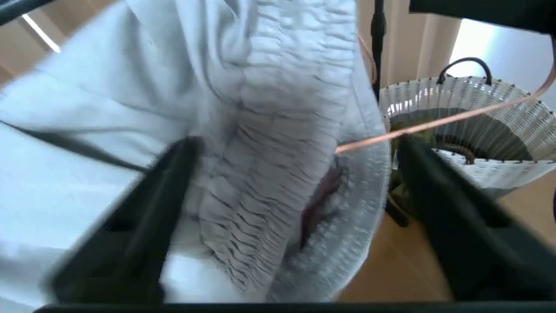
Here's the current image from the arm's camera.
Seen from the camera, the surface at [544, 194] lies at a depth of 111 cm.
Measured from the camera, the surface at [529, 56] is 111 cm away.
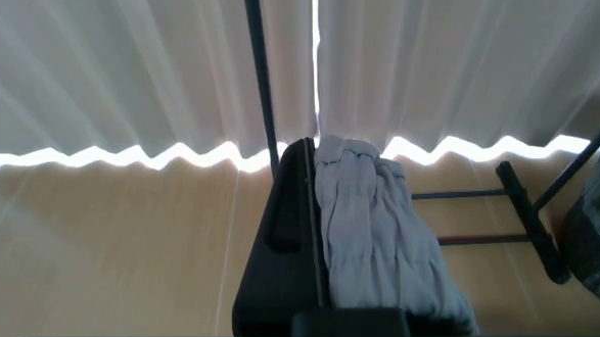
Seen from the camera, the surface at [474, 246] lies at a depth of 96 cm.
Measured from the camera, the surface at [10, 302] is 92 cm away.
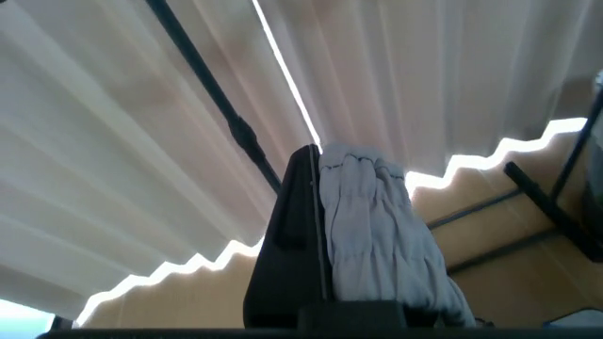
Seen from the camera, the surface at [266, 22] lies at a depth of 66 cm.
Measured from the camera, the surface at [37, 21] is 56 cm away.
